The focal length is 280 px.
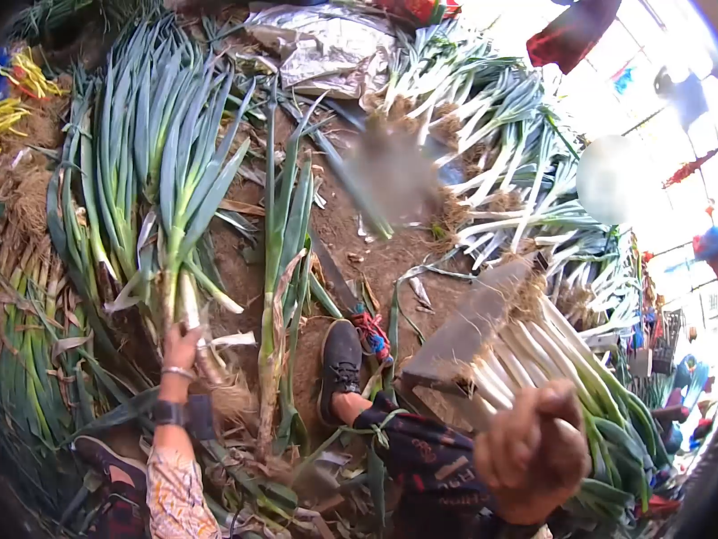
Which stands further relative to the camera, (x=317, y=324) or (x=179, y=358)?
(x=317, y=324)

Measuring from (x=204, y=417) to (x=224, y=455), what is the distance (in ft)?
0.820

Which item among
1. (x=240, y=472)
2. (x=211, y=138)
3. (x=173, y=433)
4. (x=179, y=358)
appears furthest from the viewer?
(x=211, y=138)

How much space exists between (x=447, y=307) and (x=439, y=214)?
0.877 ft

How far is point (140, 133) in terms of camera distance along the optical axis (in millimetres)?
475

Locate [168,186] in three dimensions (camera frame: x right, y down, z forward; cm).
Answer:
(-41.1, -17.8, 47.4)

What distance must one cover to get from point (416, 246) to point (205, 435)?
2.168 ft

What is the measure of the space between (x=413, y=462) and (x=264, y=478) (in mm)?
398

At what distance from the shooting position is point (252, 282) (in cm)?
60.1

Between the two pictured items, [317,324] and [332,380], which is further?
[317,324]

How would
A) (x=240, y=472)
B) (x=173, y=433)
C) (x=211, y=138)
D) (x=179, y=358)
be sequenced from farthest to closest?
(x=211, y=138) > (x=240, y=472) > (x=179, y=358) > (x=173, y=433)

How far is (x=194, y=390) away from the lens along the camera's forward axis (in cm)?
37.4

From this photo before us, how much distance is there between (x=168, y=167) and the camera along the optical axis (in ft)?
1.596

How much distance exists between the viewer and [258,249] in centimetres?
61.4

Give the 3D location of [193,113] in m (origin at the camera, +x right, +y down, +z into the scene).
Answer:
(-0.447, -0.420, 0.559)

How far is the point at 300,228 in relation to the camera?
2.056ft

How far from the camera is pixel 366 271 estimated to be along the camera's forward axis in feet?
2.261

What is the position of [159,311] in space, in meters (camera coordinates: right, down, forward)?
(-0.384, 0.084, 0.427)

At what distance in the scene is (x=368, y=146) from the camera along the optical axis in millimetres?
782

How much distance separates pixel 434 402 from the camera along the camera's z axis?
661mm

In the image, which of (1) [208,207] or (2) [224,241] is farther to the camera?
(2) [224,241]

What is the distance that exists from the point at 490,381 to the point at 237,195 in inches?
26.46

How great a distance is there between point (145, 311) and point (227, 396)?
0.912 feet
